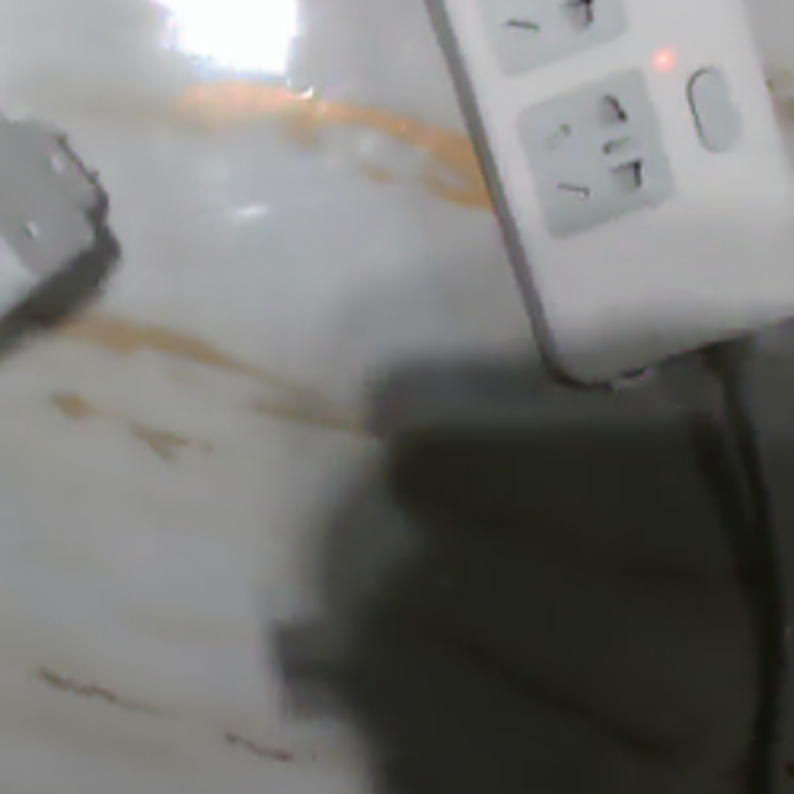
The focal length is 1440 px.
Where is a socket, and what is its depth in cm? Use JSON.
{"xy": [588, 132], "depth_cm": 36.5}
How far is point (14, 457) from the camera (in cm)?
41.4
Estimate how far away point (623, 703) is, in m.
0.436
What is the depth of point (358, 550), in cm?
42.3
